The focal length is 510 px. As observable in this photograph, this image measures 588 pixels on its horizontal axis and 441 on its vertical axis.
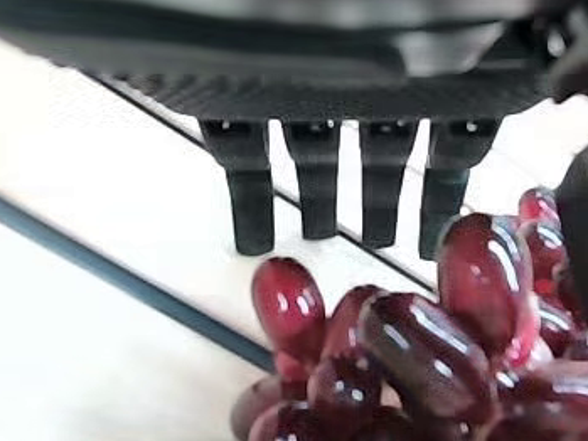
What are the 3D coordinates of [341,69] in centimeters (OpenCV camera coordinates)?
(0.6, -1.8, 6.4)

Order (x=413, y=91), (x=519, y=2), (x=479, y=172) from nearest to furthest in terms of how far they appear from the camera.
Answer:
(x=519, y=2) < (x=413, y=91) < (x=479, y=172)

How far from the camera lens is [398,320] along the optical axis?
8.5cm

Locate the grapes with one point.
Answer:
(452, 413)

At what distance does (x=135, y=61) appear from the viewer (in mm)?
65

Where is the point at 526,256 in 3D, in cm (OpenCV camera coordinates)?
(4.6, 0.7, 9.6)

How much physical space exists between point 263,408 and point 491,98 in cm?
7.1

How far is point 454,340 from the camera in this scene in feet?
0.273

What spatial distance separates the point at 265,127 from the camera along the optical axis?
0.122 meters

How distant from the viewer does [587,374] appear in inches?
3.20

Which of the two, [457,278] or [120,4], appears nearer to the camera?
[120,4]

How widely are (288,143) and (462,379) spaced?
0.252 ft

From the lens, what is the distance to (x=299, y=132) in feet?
0.418

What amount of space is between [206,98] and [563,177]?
0.169 feet

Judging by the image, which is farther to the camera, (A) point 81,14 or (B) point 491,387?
(B) point 491,387

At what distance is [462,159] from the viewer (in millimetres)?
125

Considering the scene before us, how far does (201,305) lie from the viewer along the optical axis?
16.3 centimetres

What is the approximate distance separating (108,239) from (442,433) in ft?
0.402
